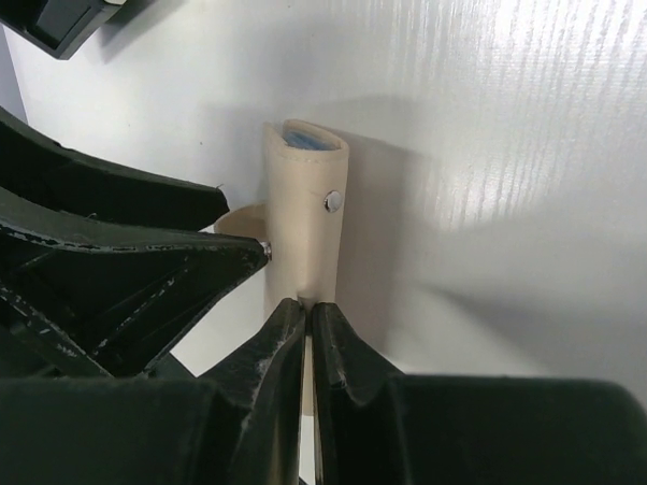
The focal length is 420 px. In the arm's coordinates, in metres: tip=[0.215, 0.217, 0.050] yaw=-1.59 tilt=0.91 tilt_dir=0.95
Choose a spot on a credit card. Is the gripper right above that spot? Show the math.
Credit card: at (305, 136)
Spot straight below the gripper: (391, 274)
Offset right in the picture ≈ -0.038 m
Offset up in the picture ≈ 0.053 m
Picture right, in the arm's axes = (cos(yaw), sin(yaw)) = (cos(-1.59), sin(-1.59)) = (-0.019, -1.000)
Picture up, in the arm's axes = (-sin(yaw), cos(yaw)) = (1.000, -0.019)
Move = offset right * picture right + offset up * picture up = -0.038 * (-0.019, -1.000) + 0.053 * (1.000, -0.019) = (0.054, 0.037) m
New position = tip + move = (0.215, 0.217) + (0.054, 0.037) = (0.269, 0.254) m
Distance to move = sqrt(0.054^2 + 0.037^2) = 0.065 m
Lined up (within 0.02 m)? 0.065 >= 0.02, so no
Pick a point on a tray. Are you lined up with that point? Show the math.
Tray: at (62, 22)
Spot straight below the gripper: (391, 274)
Offset right in the picture ≈ -0.228 m
Offset up in the picture ≈ 0.109 m
Picture right, in the arm's axes = (cos(yaw), sin(yaw)) = (cos(-1.59), sin(-1.59)) = (-0.019, -1.000)
Picture up, in the arm's axes = (-sin(yaw), cos(yaw)) = (1.000, -0.019)
Move = offset right * picture right + offset up * picture up = -0.228 * (-0.019, -1.000) + 0.109 * (1.000, -0.019) = (0.113, 0.226) m
New position = tip + move = (0.215, 0.217) + (0.113, 0.226) = (0.328, 0.443) m
Distance to move = sqrt(0.113^2 + 0.226^2) = 0.253 m
Lined up (within 0.02 m)? 0.253 >= 0.02, so no
